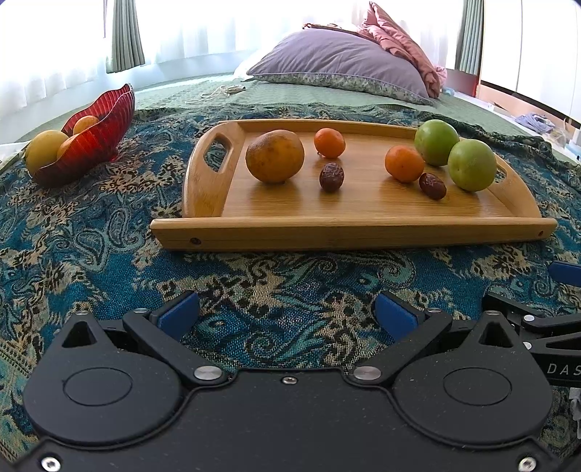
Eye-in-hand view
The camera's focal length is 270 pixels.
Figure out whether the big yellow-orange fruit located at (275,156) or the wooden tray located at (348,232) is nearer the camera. The wooden tray is closest.
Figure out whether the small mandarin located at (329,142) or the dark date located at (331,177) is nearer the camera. The dark date is closest.
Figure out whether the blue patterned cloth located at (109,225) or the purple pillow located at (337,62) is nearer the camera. The blue patterned cloth is closest.
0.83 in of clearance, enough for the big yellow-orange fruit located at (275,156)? Nope.
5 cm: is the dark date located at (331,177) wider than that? Nope.
